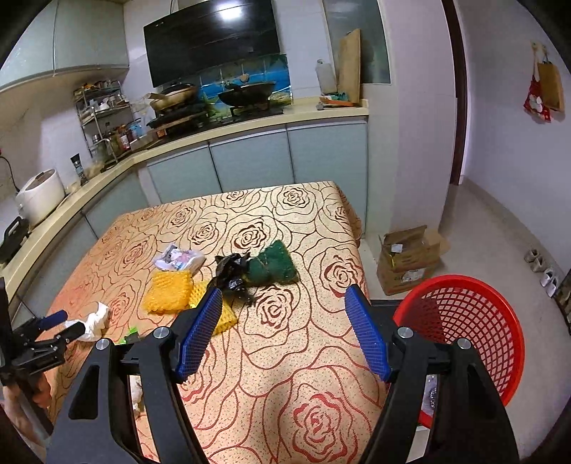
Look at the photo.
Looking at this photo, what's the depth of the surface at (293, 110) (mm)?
975 mm
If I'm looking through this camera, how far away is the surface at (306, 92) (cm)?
124.6 cm
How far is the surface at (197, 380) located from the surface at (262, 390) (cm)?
7.1 cm
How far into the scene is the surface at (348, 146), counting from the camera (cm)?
95.2 cm
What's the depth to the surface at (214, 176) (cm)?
100.4 cm
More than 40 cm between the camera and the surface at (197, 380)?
No
